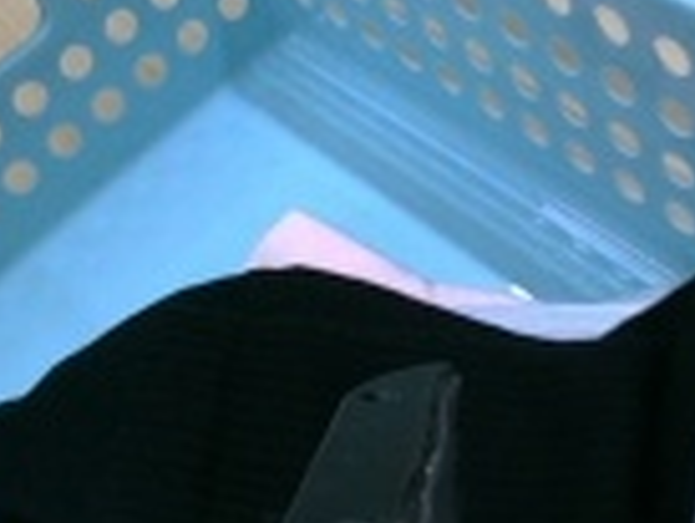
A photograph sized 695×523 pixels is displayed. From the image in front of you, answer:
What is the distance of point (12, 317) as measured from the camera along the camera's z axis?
30.7 centimetres

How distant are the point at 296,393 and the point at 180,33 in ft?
0.442

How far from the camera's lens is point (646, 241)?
251 mm

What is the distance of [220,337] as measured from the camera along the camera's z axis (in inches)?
9.03

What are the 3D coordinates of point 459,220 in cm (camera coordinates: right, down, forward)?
(2.9, -1.0, 27.9)

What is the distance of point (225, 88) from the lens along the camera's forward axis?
13.01 inches

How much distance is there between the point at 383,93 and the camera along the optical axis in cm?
31.0

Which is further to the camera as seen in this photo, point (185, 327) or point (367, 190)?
point (367, 190)

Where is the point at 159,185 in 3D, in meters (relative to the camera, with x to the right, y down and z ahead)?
(-0.049, -0.020, 0.318)

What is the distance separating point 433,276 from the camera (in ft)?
0.895

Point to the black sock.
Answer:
[530,515]

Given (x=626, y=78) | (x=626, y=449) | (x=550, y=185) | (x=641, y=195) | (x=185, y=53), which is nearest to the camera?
(x=626, y=449)

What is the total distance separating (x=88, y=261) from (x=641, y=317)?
16.0cm

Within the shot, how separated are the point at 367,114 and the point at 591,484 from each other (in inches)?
5.87

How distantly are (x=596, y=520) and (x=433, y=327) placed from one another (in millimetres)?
56

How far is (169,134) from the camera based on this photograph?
0.327m

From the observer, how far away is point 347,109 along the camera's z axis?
0.312 m

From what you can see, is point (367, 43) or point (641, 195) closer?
point (641, 195)
